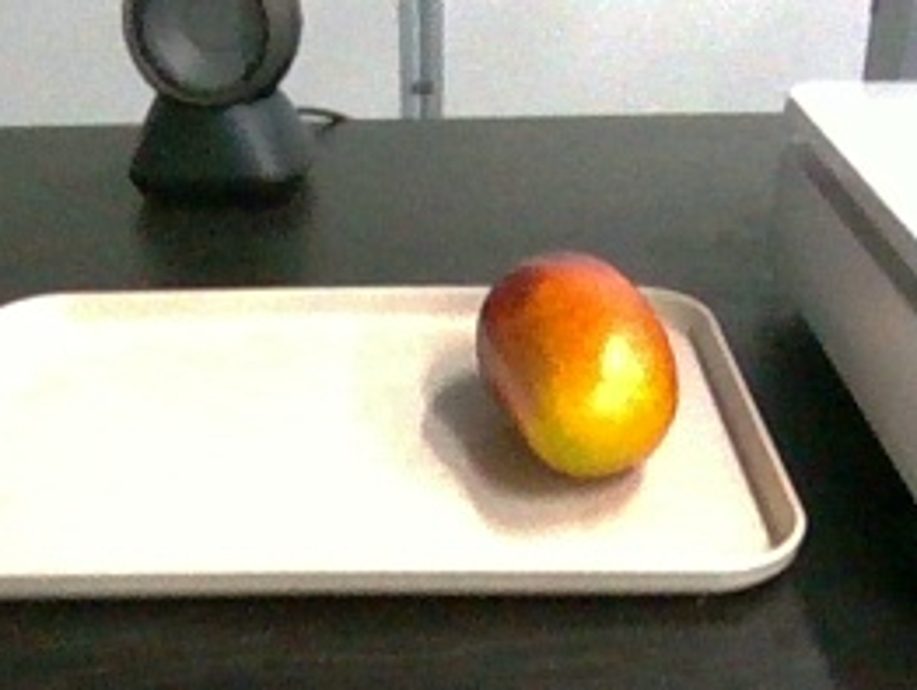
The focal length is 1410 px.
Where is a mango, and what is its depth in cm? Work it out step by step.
Pixel: (572, 348)
Endpoints: (509, 413), (653, 312)
Size in pixels = √((653 − 509)² + (413 − 312)²) = 176 px
Actual size ≈ 5.9 cm
Depth = focal length × actual size / size in pixels = 1410 × 5.9 / 176 = 47.3 cm
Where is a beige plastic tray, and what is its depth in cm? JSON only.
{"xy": [113, 439], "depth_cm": 51.1}
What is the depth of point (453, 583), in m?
0.416
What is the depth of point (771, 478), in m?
0.459
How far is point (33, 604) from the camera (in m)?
0.423
